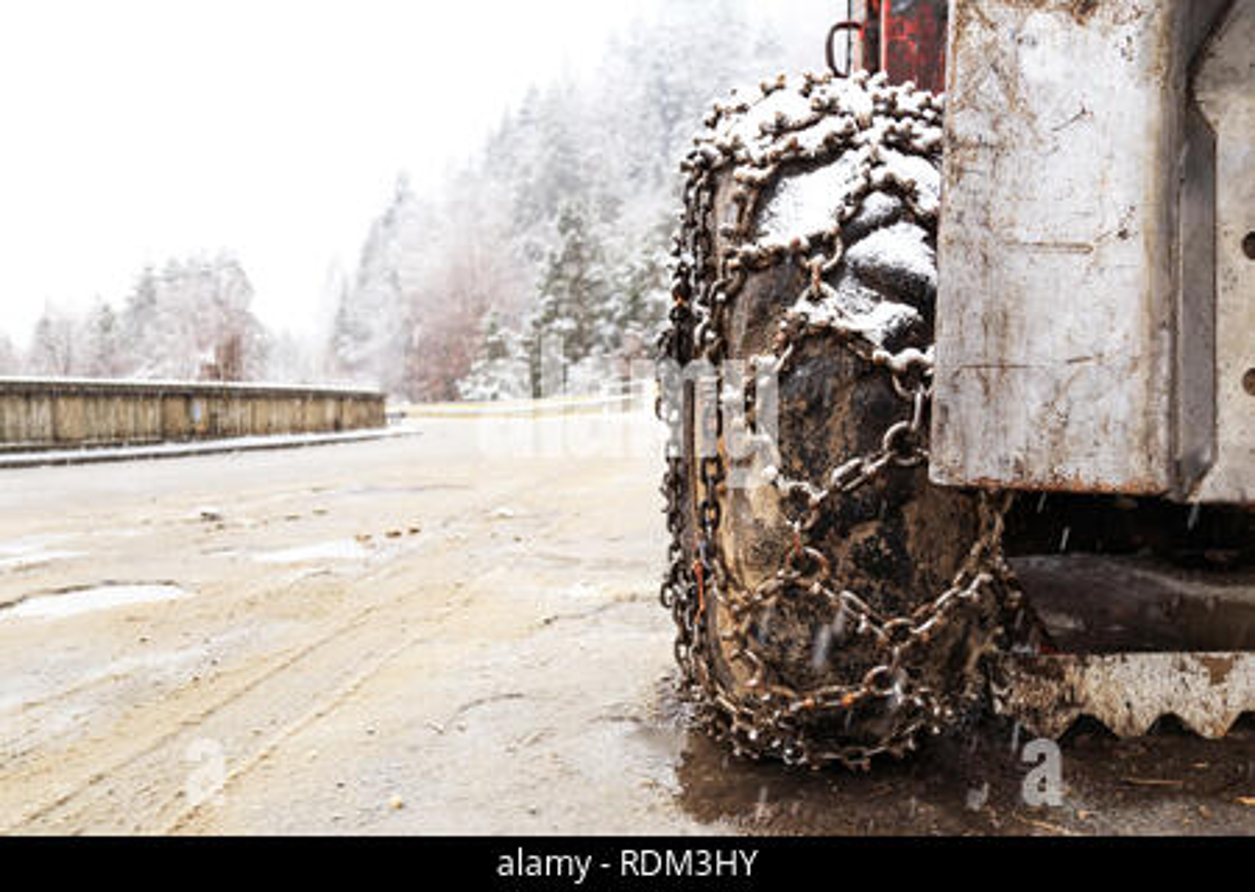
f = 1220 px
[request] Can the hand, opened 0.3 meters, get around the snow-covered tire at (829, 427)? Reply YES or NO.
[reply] NO
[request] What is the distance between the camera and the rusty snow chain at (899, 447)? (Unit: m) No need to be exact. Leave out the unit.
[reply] 2.19
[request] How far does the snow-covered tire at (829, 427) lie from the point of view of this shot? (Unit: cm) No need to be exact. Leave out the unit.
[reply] 221
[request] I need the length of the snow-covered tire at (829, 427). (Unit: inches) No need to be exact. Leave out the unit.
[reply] 48
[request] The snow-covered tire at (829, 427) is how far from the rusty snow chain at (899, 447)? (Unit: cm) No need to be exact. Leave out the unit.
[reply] 13
